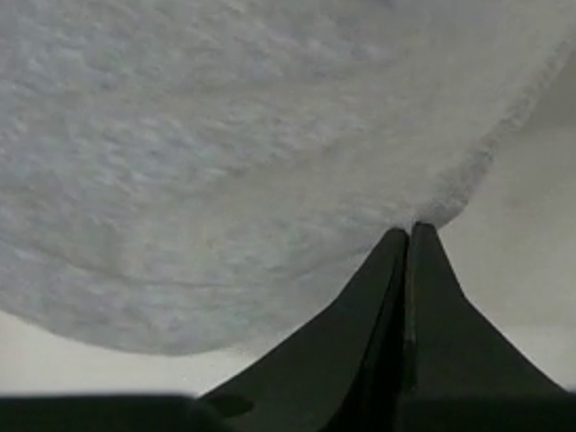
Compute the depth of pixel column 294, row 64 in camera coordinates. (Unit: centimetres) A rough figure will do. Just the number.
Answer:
29
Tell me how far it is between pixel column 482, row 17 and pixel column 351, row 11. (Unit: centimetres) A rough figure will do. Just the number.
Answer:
5
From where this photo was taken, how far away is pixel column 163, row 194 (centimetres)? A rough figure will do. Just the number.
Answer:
28
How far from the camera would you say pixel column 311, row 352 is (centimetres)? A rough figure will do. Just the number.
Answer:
9
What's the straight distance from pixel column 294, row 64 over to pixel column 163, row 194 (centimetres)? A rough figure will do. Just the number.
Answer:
6
